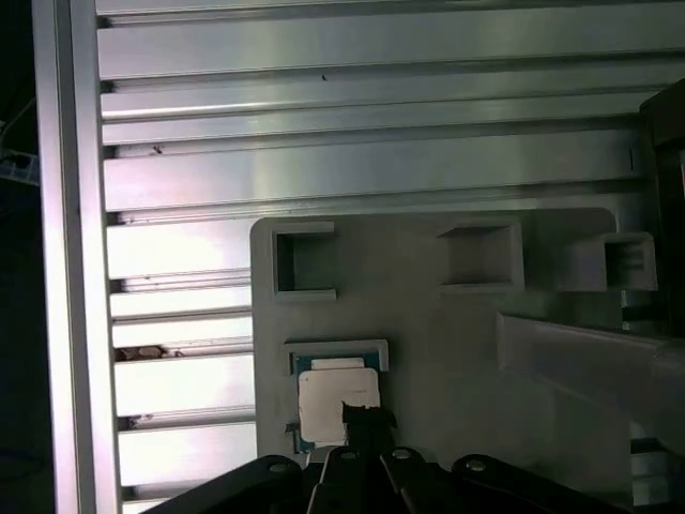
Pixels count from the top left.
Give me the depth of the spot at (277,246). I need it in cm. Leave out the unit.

20.9

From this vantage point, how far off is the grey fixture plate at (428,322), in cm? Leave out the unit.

24.5

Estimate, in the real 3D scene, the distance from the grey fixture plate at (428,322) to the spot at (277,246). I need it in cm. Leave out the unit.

9.9

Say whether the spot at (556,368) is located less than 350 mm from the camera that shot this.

Yes

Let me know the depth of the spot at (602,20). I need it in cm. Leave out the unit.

26.1

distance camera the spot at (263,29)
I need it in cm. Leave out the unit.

25.5

